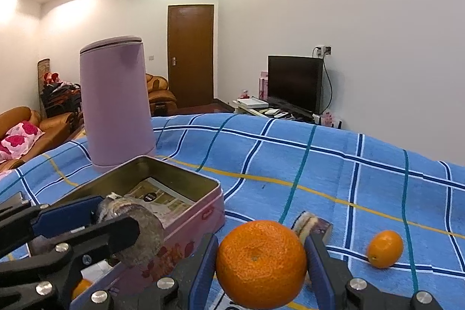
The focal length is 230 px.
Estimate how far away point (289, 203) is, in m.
0.28
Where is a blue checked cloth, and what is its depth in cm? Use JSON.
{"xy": [389, 191], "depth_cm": 28.4}
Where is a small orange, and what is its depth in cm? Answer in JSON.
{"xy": [385, 248], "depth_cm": 18.6}
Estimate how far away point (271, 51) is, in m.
2.25
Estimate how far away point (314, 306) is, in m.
0.16
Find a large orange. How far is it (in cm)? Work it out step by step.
Pixel: (262, 264)
Endpoints: (215, 265), (307, 265)
Span in the image = 307 - 215 = 92 px
Physical span: about 4.3 cm
Depth = focal length * physical span / span in the image = 230 * 4.3 / 92 = 10.8 cm
